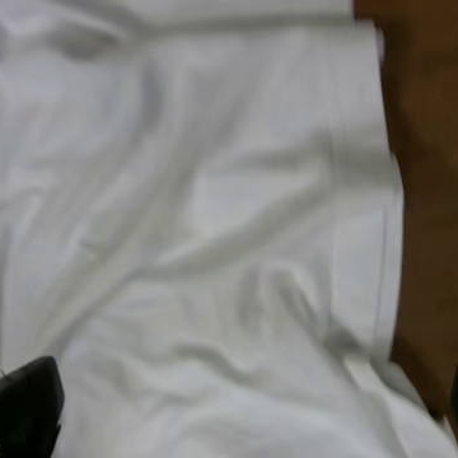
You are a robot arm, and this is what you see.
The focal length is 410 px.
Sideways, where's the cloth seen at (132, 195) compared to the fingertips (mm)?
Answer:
80 millimeters left
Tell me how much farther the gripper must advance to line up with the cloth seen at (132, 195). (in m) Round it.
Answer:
0.16 meters
